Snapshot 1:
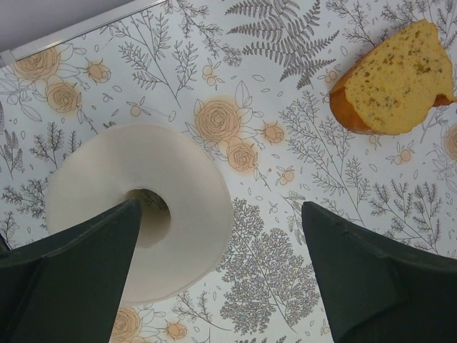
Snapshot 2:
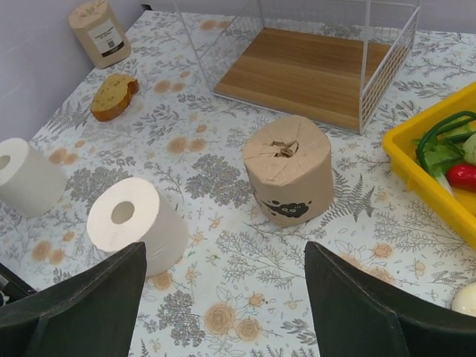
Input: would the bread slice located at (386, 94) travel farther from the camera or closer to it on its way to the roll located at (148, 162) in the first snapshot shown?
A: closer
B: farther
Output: A
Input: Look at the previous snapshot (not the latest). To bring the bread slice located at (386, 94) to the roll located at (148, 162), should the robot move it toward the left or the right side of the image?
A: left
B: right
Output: A
